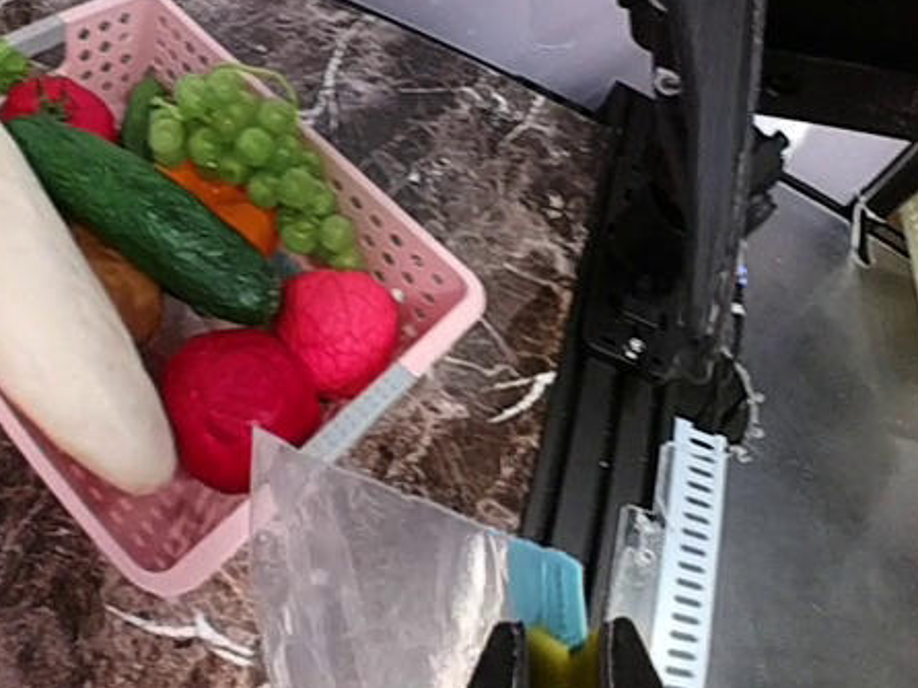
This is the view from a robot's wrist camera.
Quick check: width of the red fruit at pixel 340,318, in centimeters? 5.6 cm.
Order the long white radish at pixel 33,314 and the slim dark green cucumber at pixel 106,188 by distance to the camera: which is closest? The long white radish.
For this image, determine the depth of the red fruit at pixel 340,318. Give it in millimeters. 317 mm.
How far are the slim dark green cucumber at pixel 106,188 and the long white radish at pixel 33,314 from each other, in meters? 0.082 m.
